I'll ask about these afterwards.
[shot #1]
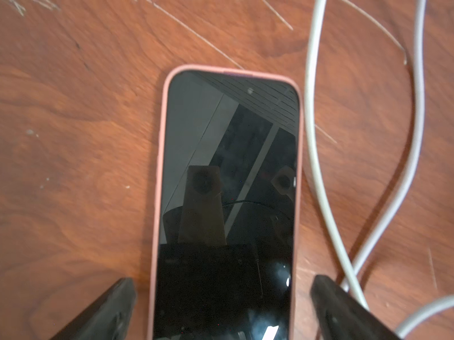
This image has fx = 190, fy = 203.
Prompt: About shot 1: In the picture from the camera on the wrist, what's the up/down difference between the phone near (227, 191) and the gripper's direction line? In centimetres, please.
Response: In the gripper's frame, the phone near (227, 191) sits relative to its pointing line, up or down, at 3.0 cm up.

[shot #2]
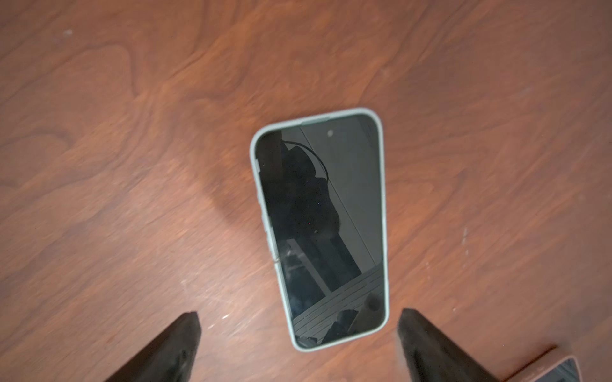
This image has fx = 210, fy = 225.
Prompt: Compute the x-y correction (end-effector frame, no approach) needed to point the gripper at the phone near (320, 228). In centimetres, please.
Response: Along its own axes, the gripper should go toward the phone near (320, 228) by 1.2 cm right and 0.9 cm up.

